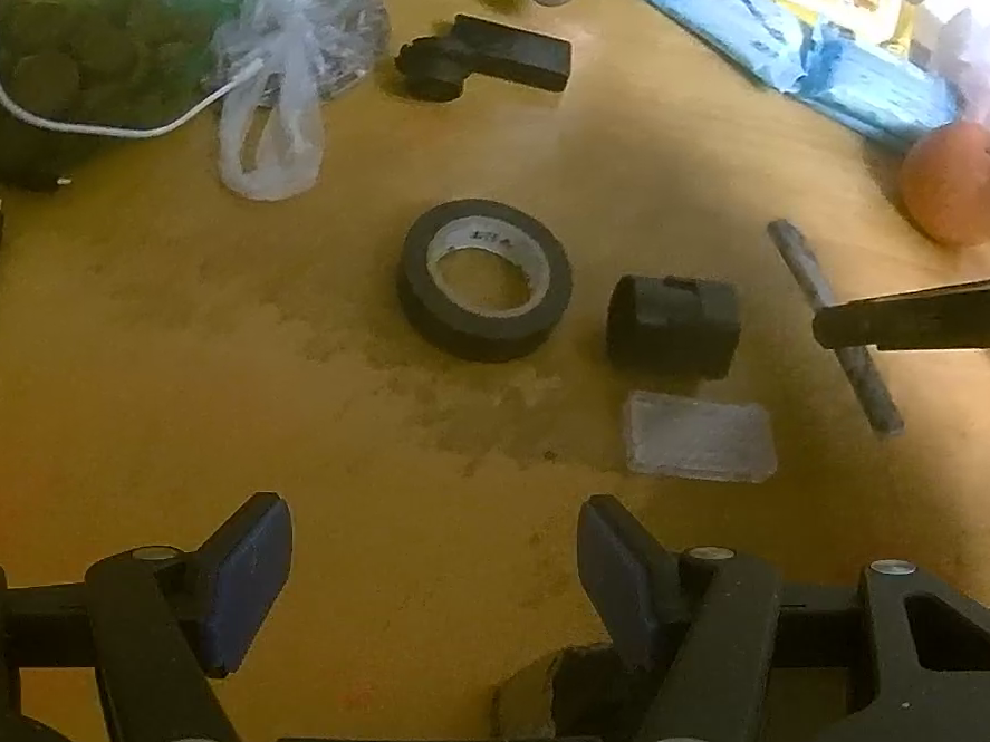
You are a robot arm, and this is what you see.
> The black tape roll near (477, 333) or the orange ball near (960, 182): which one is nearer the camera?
the black tape roll
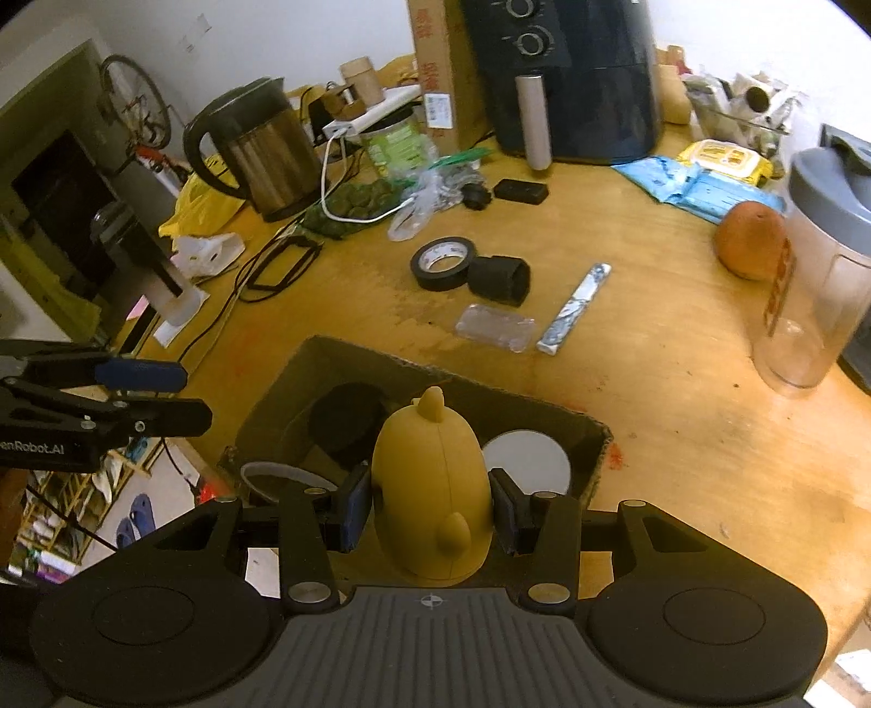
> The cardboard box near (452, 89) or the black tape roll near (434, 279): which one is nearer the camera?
the black tape roll
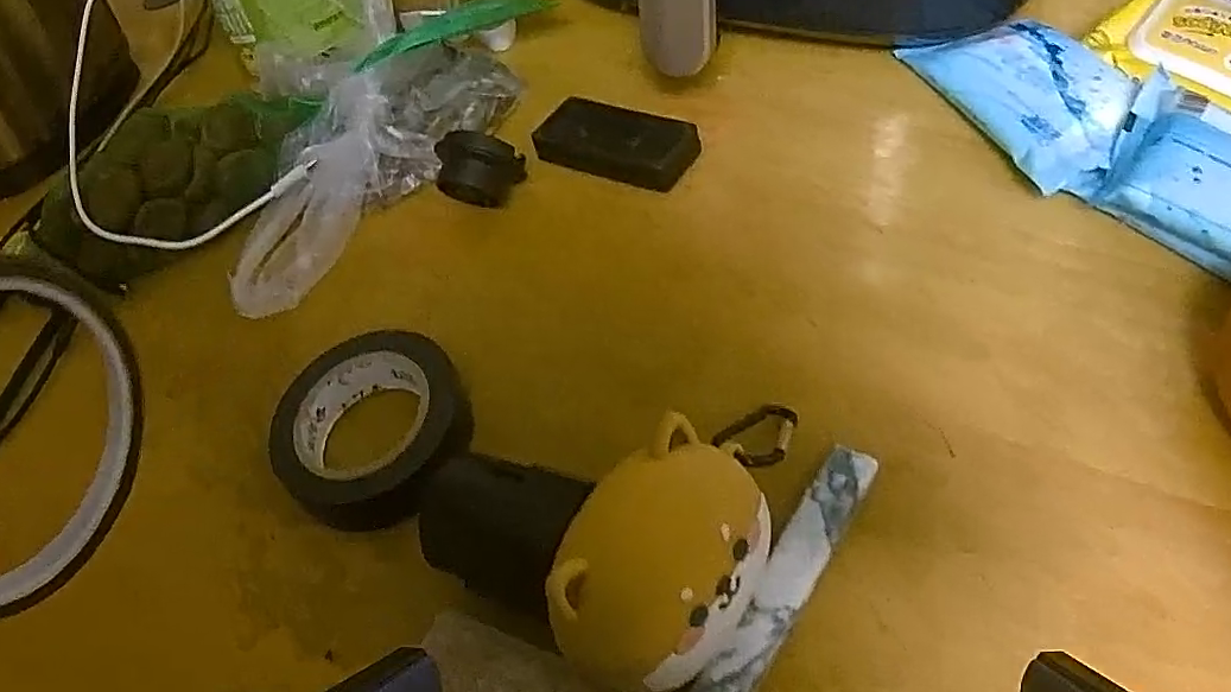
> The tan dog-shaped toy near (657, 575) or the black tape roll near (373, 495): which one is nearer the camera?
the tan dog-shaped toy
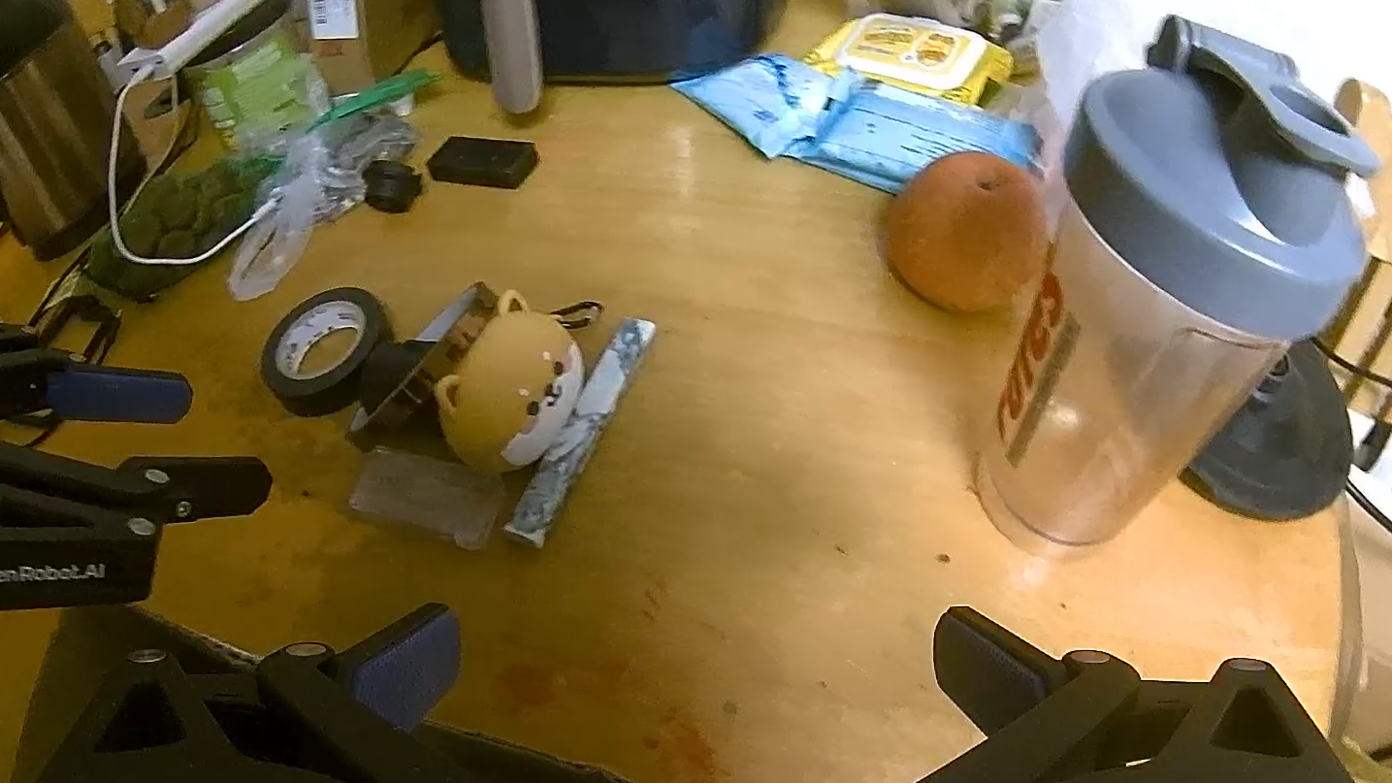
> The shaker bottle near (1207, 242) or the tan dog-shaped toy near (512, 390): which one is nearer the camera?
the shaker bottle
